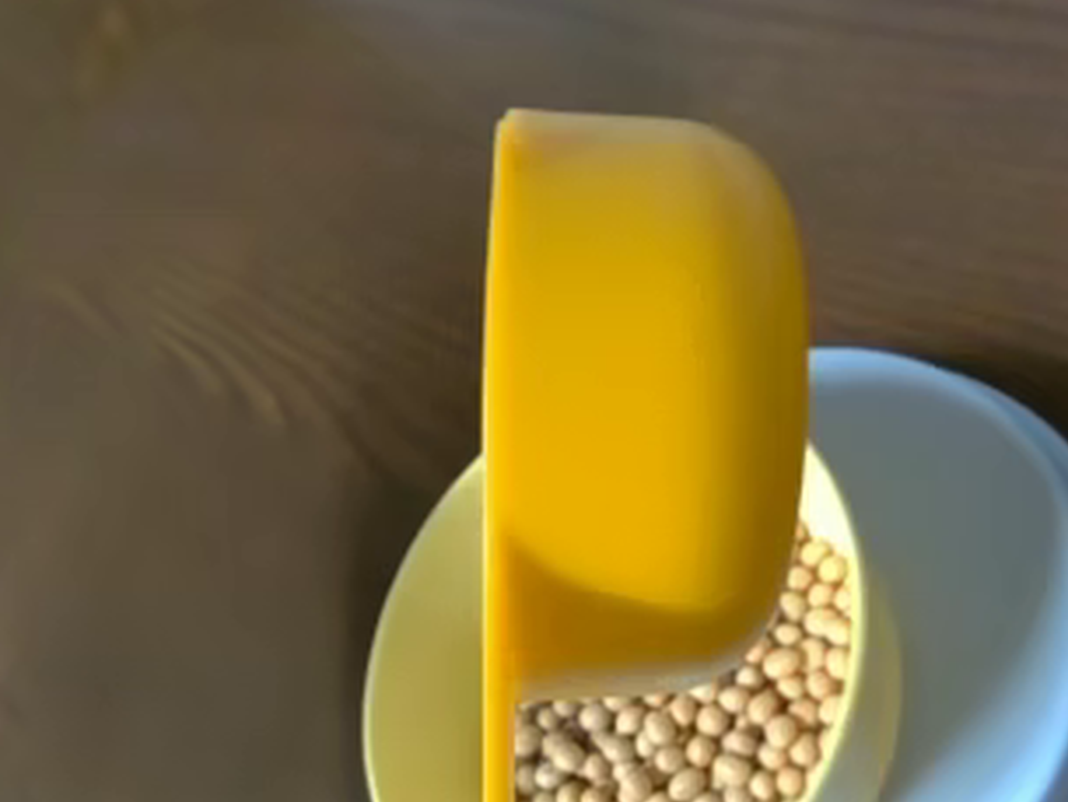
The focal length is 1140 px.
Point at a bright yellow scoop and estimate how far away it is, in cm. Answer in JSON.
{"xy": [646, 285], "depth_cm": 9.7}
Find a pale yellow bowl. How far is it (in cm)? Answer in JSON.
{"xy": [421, 688], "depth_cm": 26.5}
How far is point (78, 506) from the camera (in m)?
0.596
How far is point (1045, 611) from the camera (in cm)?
21.4
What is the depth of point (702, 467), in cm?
9.5
